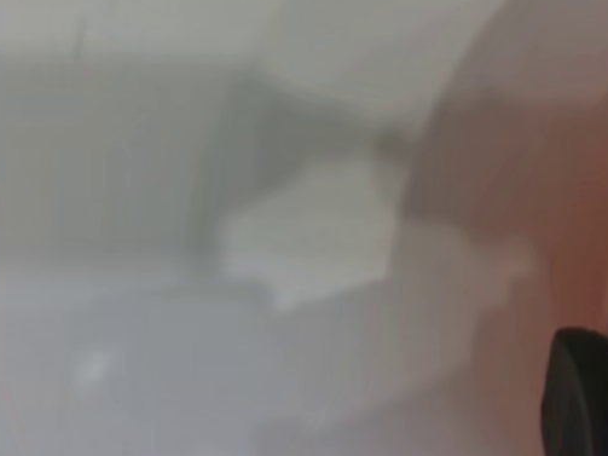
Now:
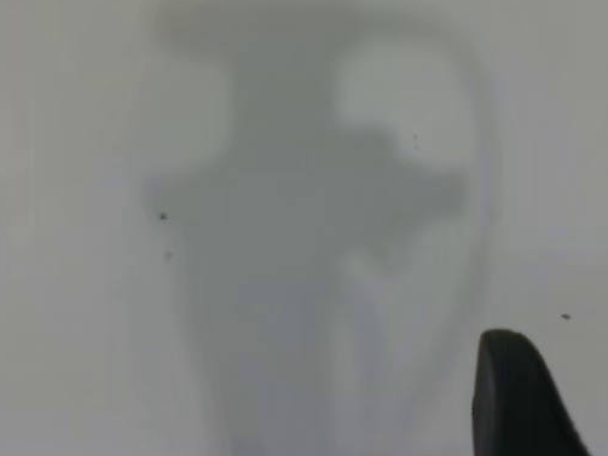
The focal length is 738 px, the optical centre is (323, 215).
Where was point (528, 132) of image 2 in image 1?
out of view
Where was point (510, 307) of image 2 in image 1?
out of view
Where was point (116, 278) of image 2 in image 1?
out of view
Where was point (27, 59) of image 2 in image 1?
out of view
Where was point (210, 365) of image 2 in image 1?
out of view
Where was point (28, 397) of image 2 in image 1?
out of view
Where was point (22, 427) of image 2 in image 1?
out of view
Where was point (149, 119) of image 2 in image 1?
out of view
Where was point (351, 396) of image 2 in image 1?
out of view
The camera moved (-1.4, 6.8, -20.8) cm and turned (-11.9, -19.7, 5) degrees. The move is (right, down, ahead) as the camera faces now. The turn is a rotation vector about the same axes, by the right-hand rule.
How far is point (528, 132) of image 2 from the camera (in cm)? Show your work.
Same point in image 1: out of view, so can't triangulate
Estimated depth ≈ 36.8 cm
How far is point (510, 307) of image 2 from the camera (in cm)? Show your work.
Same point in image 1: out of view, so can't triangulate
Estimated depth ≈ 38.7 cm
